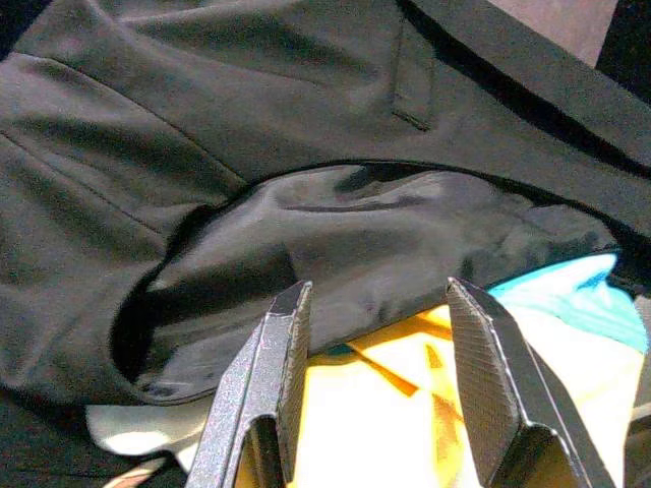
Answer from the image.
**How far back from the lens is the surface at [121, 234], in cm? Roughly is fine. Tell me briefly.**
Relative to the camera, the surface at [121, 234] sits at a depth of 15 cm.

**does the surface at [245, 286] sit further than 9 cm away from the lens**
Yes.

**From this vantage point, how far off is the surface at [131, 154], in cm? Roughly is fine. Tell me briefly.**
Seen from the camera, the surface at [131, 154] lies at a depth of 17 cm.

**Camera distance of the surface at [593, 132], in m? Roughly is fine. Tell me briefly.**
The distance from the camera to the surface at [593, 132] is 0.19 m.

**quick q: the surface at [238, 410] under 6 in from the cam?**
Yes.

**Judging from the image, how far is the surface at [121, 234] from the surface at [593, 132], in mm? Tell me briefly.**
A string stretched from the surface at [121, 234] to the surface at [593, 132] would measure 209 mm.

